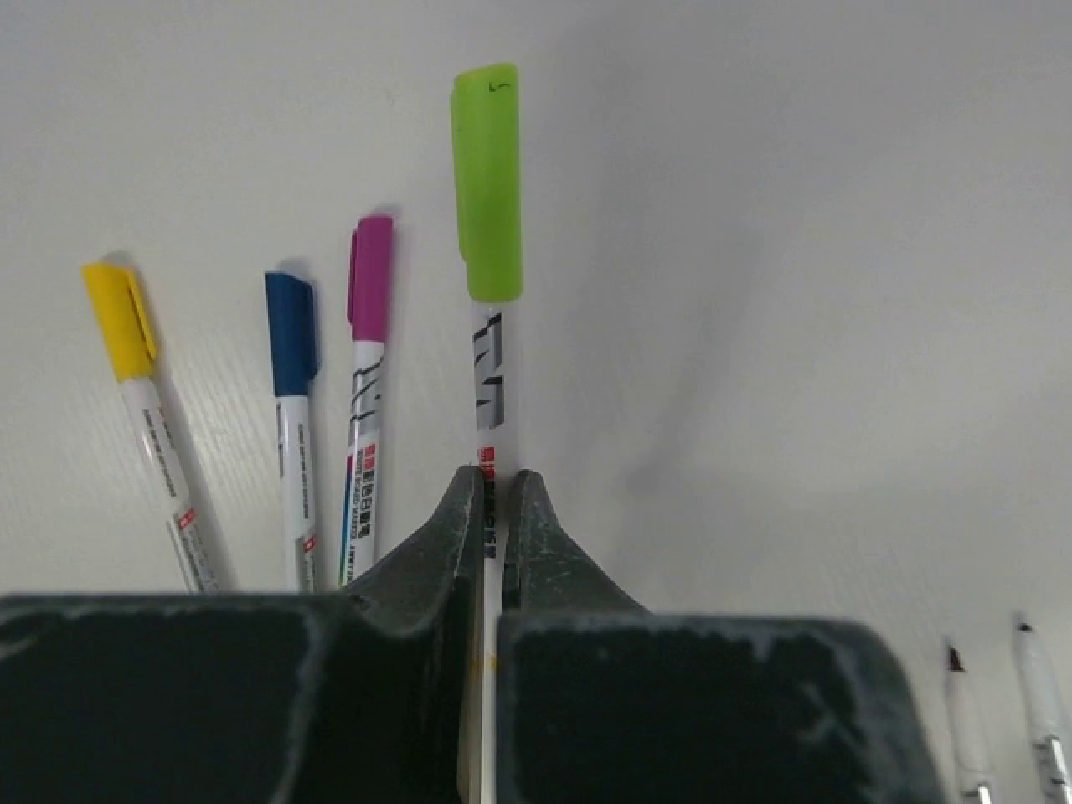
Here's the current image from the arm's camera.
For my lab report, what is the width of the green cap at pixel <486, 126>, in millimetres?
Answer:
11 millimetres
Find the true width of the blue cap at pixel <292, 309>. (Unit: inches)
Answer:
0.5 inches
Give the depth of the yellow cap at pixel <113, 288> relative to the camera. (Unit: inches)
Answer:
8.5 inches
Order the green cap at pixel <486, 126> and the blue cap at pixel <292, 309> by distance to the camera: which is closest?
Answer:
The green cap
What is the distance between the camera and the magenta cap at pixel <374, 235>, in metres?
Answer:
0.214 metres
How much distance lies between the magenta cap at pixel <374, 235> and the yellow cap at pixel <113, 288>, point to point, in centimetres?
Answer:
9.0 centimetres
